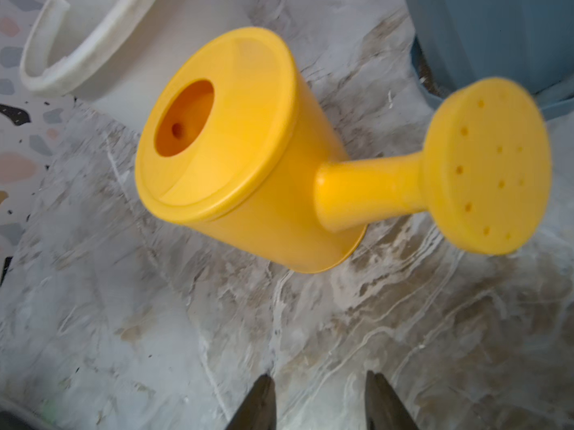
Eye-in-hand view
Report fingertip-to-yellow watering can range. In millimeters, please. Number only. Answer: 79
